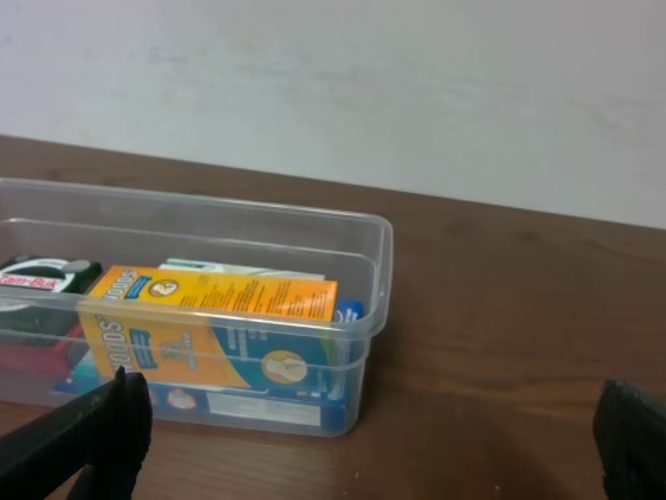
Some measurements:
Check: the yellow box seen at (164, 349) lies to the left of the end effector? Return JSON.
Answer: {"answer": true}
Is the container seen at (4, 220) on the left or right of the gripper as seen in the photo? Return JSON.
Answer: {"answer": "left"}
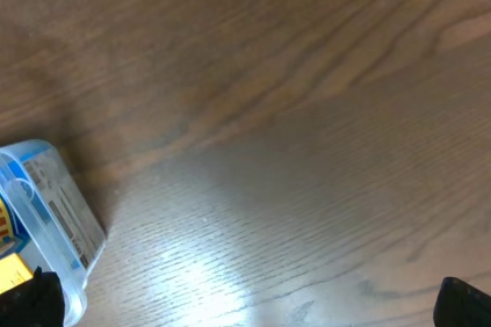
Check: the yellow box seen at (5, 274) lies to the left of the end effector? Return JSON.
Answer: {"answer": true}
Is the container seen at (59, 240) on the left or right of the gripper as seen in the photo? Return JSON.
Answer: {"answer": "left"}
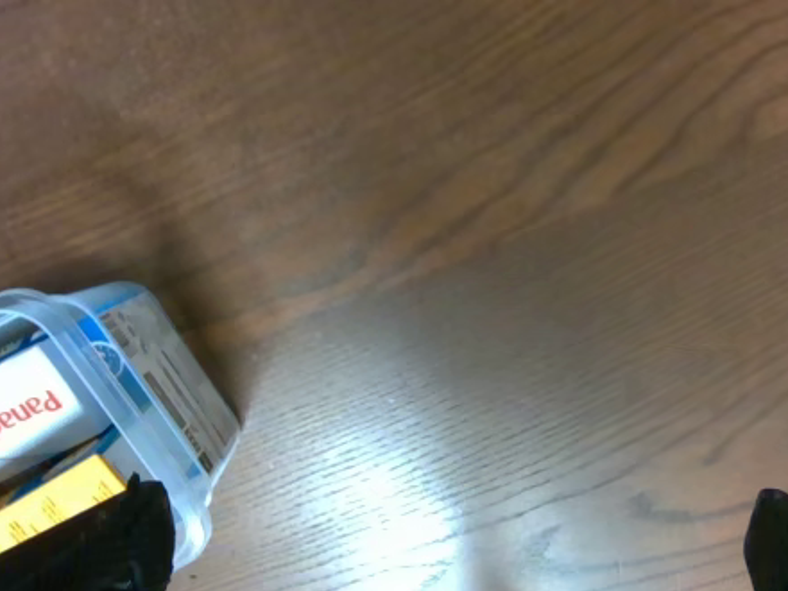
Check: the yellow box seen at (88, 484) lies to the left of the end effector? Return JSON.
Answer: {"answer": true}
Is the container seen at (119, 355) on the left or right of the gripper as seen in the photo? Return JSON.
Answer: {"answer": "left"}
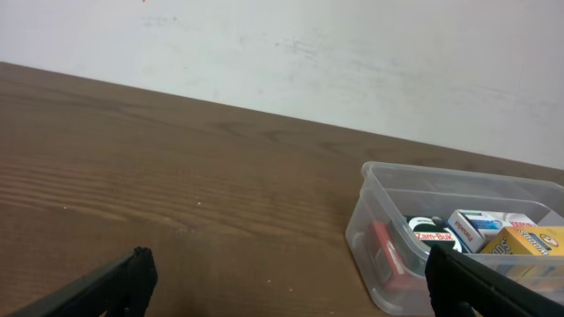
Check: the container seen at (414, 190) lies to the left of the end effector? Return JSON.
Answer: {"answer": false}
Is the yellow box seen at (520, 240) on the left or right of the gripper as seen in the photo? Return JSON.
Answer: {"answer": "right"}
